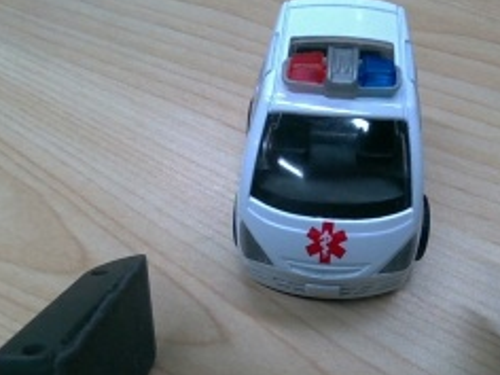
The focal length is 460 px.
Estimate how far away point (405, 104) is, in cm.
8.9
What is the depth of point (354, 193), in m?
0.09
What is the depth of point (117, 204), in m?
0.12
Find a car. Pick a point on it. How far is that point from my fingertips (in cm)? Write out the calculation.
Where the fingertips would meet: at (328, 272), depth ≈ 11.2 cm
Car: at (331, 206), depth ≈ 9.2 cm
Ahead = object depth - fingertip depth = 9.2 - 11.2 = -2.0 cm
Right of the fingertips ≈ -0.1 cm
Down from the fingertips ≈ -1.4 cm
Distance = √(ahead² + right² + down²) = √((-2.0)² + (-0.1)² + (-1.4)²) = 2.4 cm
